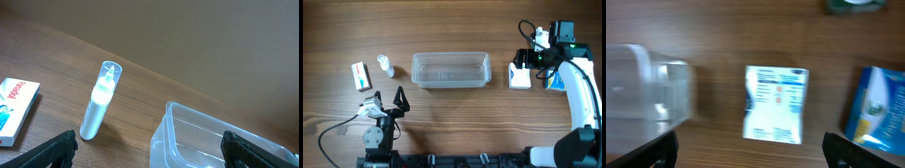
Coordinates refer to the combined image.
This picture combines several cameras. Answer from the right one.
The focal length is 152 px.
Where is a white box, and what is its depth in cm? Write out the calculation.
Location: (775, 103)
Opposite edges: (773, 141), (777, 66)
Size in the image = sqrt((777 - 773)^2 + (141 - 66)^2) = 75 px
Actual size: about 11.0 cm
Depth = focal length * actual size / size in the image = 152 * 11.0 / 75 = 22.3 cm
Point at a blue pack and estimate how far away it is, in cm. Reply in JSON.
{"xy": [874, 112], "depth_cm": 20.5}
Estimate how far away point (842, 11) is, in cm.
22.1
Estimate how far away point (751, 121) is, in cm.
22.2
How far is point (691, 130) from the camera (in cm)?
27.8
